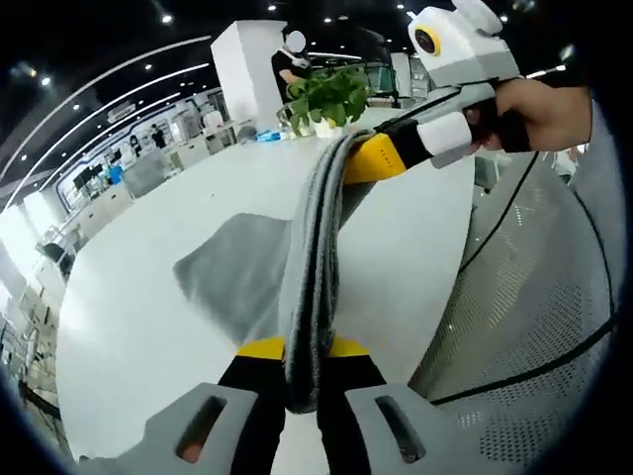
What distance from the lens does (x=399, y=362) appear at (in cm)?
16.3

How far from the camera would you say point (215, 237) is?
357mm

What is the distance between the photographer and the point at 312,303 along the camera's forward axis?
88 millimetres

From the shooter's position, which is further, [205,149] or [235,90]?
[235,90]

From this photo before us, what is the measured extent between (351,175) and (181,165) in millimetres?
2859

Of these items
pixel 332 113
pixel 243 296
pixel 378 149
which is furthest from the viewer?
pixel 332 113

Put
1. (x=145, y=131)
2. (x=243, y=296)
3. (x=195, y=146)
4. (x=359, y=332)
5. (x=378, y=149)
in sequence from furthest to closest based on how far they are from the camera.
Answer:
(x=145, y=131) > (x=195, y=146) > (x=243, y=296) > (x=359, y=332) > (x=378, y=149)

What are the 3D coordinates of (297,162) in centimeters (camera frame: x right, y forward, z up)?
(-4.0, 61.0, 23.7)

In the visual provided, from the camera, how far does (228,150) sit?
100.2cm

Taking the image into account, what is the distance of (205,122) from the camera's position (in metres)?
2.77

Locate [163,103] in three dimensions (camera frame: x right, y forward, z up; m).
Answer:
(-4.440, 4.129, 4.154)

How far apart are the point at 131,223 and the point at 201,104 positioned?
21.234 feet

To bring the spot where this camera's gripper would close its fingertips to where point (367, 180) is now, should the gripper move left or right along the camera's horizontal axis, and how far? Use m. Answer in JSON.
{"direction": "right", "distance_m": 0.041}

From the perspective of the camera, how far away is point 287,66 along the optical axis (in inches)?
50.09

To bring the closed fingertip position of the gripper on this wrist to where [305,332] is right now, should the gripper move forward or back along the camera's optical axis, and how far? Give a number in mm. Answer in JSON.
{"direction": "back", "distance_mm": 43}

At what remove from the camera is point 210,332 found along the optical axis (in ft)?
0.72

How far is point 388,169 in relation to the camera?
0.12m

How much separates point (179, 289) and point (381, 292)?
0.977 ft

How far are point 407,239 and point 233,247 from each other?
0.27 m

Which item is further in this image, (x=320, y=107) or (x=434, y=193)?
(x=320, y=107)

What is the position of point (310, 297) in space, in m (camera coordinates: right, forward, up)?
(0.000, 0.088, -0.024)

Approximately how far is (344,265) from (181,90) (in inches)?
283.65

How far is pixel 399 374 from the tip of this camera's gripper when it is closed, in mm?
117

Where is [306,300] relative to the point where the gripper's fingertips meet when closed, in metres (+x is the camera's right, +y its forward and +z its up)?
(0.001, -0.037, 0.025)

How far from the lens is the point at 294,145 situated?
787 mm

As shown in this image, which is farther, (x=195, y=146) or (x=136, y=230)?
(x=195, y=146)

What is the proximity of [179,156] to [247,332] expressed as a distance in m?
2.78
